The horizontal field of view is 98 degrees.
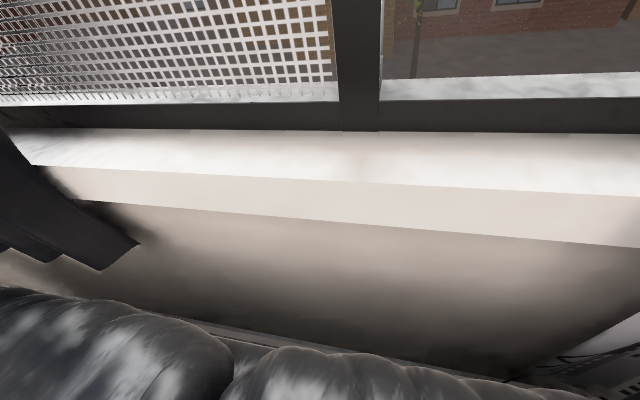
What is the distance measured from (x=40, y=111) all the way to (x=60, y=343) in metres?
0.349

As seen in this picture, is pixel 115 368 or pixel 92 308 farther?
pixel 92 308

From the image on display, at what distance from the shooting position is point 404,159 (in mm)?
295

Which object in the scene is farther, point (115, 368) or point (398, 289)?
point (398, 289)

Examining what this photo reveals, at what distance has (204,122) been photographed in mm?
377

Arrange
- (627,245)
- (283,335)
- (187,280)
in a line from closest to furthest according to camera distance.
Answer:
(627,245), (187,280), (283,335)

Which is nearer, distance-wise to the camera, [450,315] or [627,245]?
[627,245]

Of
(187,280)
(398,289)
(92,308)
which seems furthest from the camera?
(187,280)

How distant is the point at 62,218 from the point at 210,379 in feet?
1.104

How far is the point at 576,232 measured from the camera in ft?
0.893

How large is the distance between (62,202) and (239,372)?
361 millimetres

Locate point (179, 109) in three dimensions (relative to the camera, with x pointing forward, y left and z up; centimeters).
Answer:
(36.9, 18.5, 11.9)

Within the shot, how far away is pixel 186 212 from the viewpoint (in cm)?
44.7

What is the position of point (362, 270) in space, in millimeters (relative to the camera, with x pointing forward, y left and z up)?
(472, -72, -119)

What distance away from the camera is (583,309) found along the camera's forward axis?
42.1 centimetres

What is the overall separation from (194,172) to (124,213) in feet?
0.871

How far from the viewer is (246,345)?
0.395 m

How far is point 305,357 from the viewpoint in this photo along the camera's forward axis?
0.289 m

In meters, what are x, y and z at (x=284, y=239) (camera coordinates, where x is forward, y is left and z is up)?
(0.448, 0.057, -0.063)

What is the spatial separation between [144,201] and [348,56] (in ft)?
1.103

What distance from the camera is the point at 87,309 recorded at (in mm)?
346

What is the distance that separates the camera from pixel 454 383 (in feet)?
0.843

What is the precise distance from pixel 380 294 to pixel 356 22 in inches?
17.49
